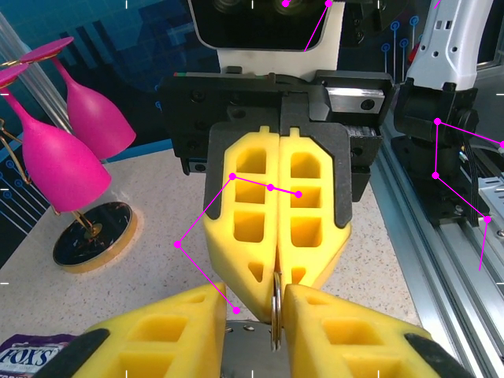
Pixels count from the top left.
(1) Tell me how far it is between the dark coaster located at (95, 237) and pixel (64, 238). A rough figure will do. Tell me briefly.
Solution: Around 0.07 metres.
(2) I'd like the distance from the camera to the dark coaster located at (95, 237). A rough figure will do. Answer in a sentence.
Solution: That's 0.55 metres.
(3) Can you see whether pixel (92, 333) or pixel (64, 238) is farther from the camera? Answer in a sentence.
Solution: Pixel (64, 238) is deeper.
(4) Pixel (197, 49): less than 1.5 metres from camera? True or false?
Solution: true
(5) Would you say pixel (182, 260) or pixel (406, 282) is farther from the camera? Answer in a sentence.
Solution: That's pixel (182, 260).
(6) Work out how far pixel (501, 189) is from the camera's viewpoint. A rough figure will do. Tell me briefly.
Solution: Approximately 0.41 metres.
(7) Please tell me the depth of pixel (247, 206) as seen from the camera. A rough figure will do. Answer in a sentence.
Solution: It's 0.10 metres away.
